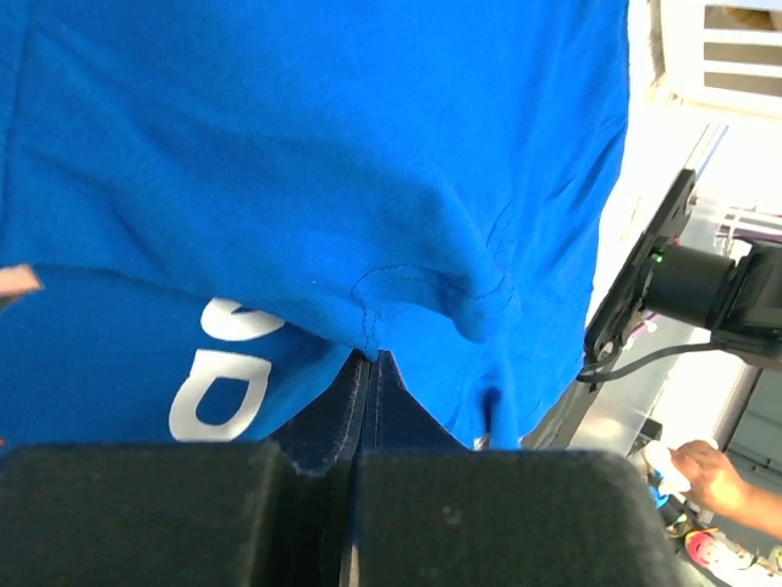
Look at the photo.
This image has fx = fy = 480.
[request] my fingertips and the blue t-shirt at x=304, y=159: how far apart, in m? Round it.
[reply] About 0.06 m
